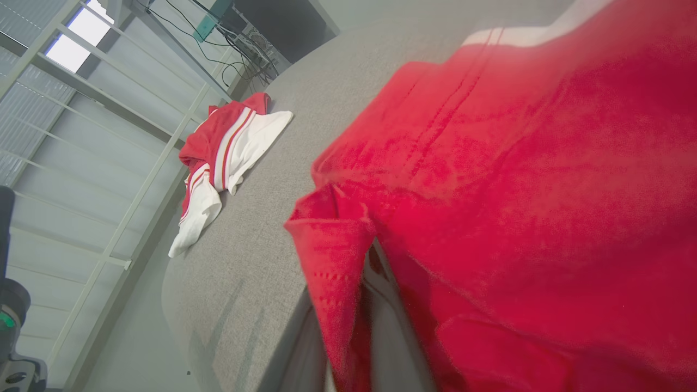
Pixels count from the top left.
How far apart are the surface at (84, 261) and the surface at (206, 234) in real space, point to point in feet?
6.5 feet or so.
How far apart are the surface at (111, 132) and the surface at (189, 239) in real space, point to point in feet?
6.4 feet or so.
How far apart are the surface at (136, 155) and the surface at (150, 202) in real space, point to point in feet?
1.1 feet or so.
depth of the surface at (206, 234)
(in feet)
I'd say 1.1 feet.
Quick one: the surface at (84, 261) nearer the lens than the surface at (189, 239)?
nope
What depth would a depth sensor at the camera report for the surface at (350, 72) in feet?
I'd say 0.9 feet.
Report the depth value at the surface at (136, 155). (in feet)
5.8 feet from the camera.
